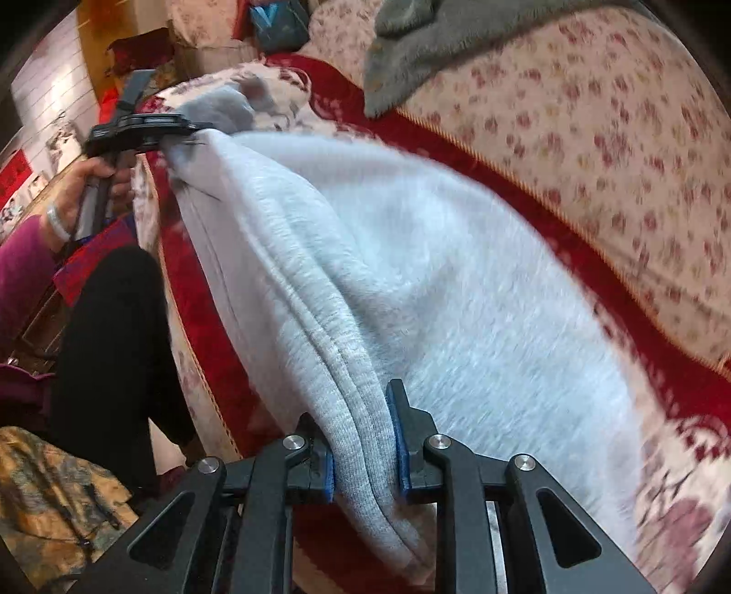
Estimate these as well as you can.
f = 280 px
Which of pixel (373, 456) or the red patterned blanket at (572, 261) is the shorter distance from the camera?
Pixel (373, 456).
